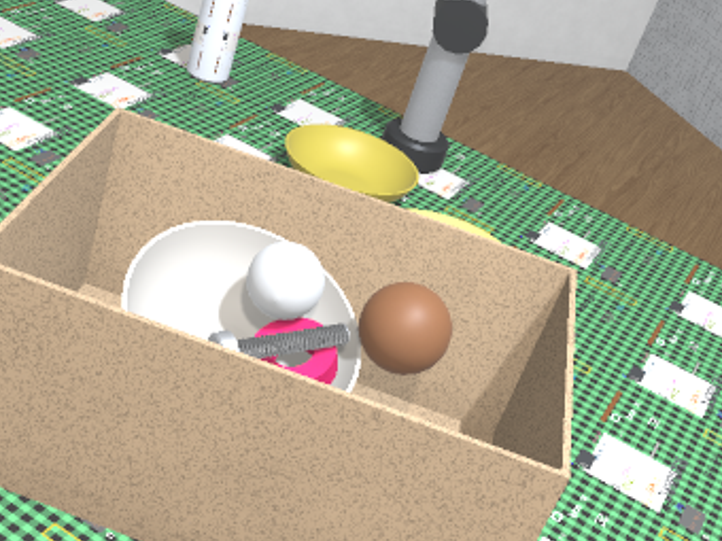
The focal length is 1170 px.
<question>how far behind the ball seen at (404, 327), depth-wise, is the can seen at (219, 24) in m?</question>
<answer>0.574 meters.</answer>
<question>How far into the scene is the bowl seen at (351, 160), counting from the camera in m?</question>
<answer>1.333 meters.</answer>
<question>How far from the camera would you say the surface at (455, 56) is in m?</question>
<answer>1.322 meters.</answer>
<question>i need the depth for the surface at (141, 368)
(in m)</question>
<answer>0.704 meters.</answer>
<question>Report the depth value at the surface at (413, 128). (in m)</question>
<answer>1.371 meters.</answer>
